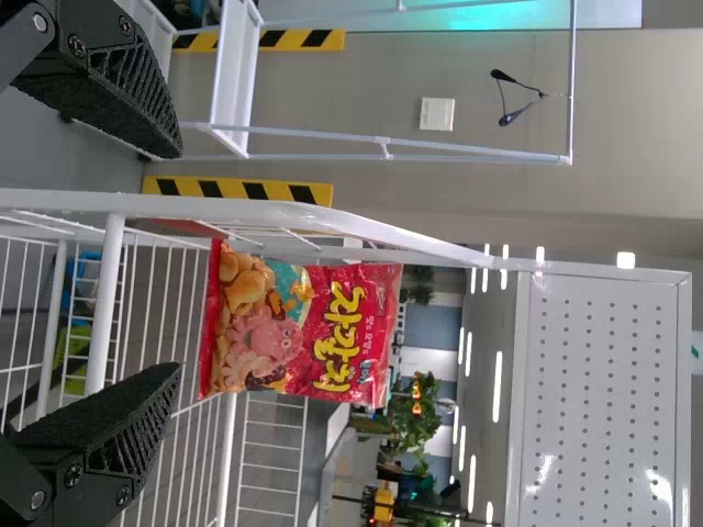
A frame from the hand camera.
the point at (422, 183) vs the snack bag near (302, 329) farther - the point at (422, 183)
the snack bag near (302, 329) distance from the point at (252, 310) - 2.3 inches
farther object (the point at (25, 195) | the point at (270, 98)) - the point at (270, 98)
